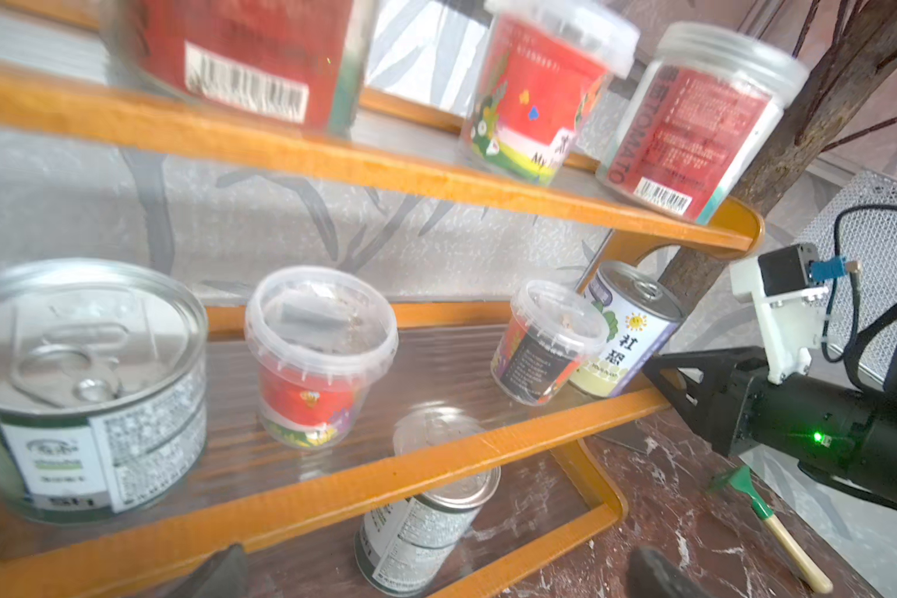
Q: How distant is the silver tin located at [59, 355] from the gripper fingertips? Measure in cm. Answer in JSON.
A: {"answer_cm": 13.4}
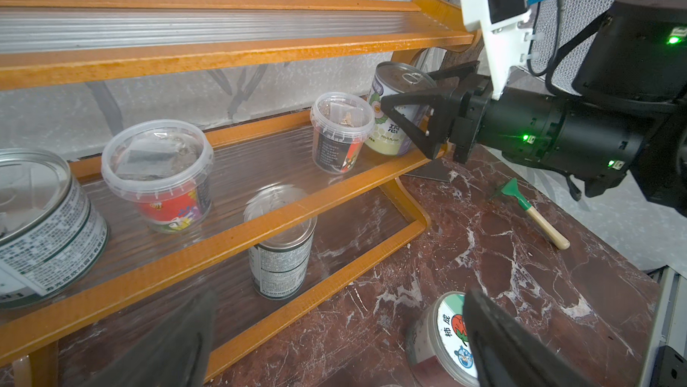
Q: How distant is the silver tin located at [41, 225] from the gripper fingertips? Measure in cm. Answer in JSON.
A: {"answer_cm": 18.0}
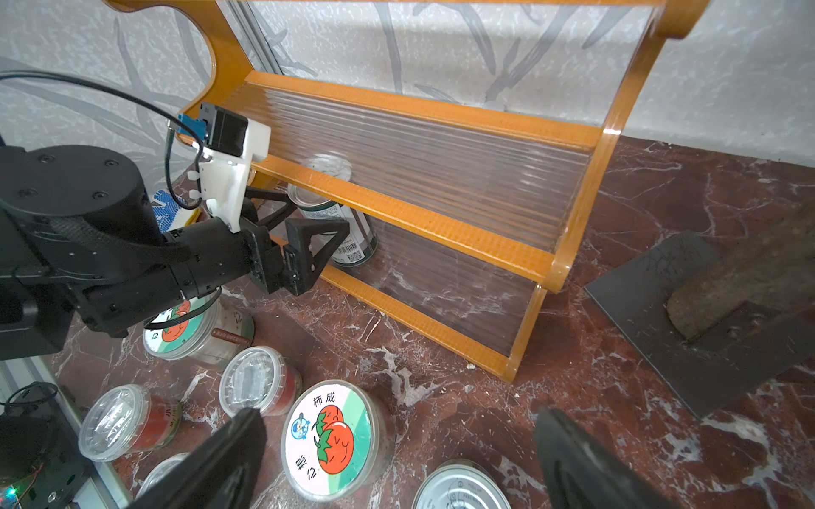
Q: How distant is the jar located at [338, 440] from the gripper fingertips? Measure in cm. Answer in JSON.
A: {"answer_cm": 17.7}
